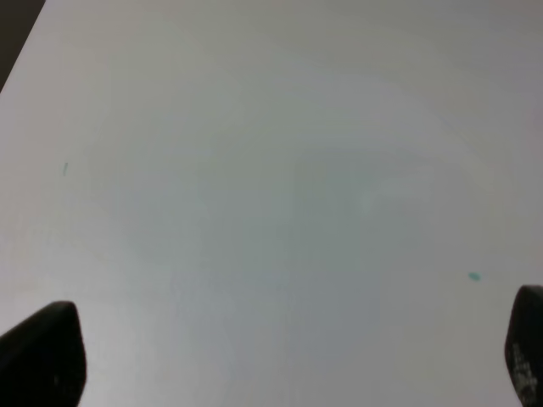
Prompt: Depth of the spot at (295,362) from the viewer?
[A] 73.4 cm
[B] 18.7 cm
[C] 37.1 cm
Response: [C] 37.1 cm

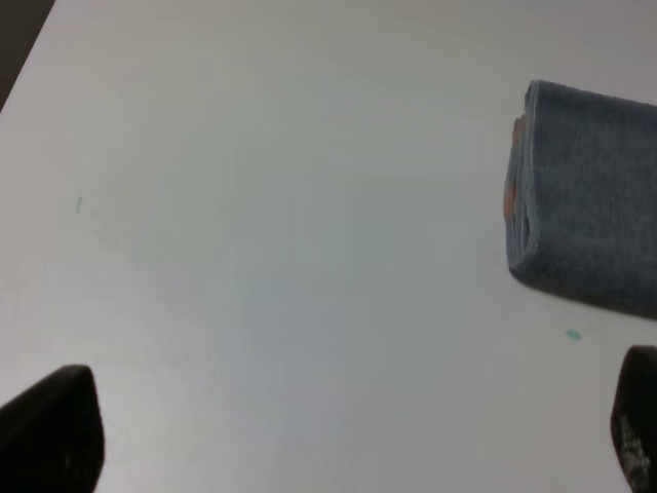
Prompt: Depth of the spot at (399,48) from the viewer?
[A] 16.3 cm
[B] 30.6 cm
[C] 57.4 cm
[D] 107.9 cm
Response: [C] 57.4 cm

